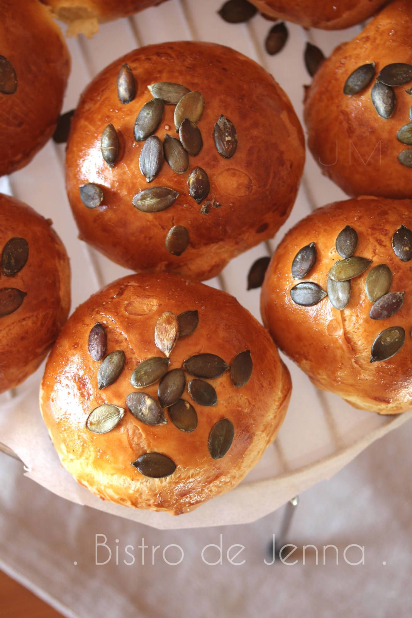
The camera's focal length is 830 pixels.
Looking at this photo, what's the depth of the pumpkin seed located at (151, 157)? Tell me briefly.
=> The depth is 9.6 inches.
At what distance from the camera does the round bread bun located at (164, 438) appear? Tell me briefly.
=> Maybe 9.2 inches.
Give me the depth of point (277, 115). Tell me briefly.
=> It's about 10.1 inches away.
